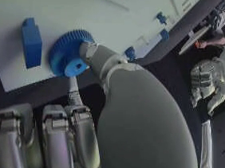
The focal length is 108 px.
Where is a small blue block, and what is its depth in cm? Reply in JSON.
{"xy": [32, 43], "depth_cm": 5.8}
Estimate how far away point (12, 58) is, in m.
0.08
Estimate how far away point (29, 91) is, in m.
0.15
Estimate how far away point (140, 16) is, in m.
0.14
